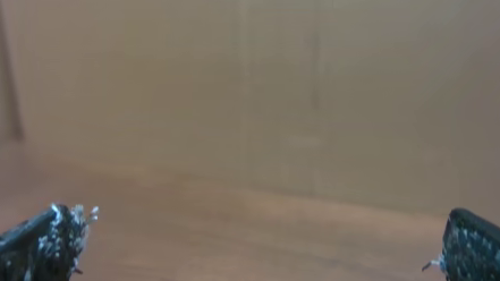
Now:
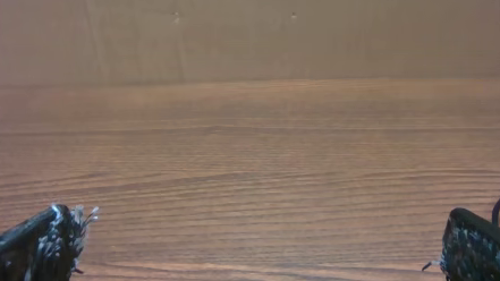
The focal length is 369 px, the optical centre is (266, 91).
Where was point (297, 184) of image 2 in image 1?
out of view
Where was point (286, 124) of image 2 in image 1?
[412, 275]
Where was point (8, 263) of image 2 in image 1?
on the gripper
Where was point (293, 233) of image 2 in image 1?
out of view
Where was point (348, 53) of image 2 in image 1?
[487, 202]
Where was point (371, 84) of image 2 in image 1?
out of view
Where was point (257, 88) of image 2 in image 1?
[385, 221]
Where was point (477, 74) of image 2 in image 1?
out of view
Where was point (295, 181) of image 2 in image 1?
out of view
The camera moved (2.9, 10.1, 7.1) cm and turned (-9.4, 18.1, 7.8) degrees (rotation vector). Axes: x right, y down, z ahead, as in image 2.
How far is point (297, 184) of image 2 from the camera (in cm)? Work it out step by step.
Same point in image 1: out of view, so can't triangulate
Depth by eye ≈ 38.9 cm
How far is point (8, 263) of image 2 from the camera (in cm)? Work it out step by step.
Same point in image 1: it moves with the camera, so can't triangulate
Depth by eye ≈ 6.7 cm
